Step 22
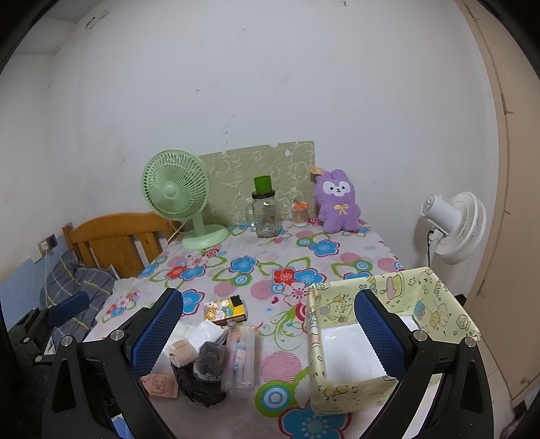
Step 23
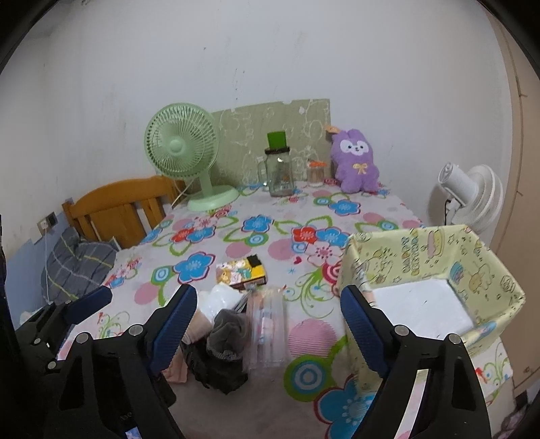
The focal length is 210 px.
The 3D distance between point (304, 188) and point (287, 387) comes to 547 mm.
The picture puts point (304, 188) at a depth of 625 mm.
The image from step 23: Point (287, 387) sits 170 mm from the camera.
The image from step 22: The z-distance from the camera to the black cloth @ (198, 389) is 183 mm.
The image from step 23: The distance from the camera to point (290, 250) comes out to 371 mm.
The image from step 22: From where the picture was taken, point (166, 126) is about 658 mm away.
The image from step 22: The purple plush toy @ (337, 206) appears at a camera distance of 603 mm.
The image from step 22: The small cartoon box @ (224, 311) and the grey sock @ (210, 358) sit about 137 mm from each other.
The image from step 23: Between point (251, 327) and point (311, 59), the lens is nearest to point (251, 327).
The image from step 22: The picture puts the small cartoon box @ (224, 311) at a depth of 340 mm.
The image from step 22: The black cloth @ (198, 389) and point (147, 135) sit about 853 mm from each other.
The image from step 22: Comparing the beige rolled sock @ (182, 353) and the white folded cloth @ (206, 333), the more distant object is the white folded cloth.
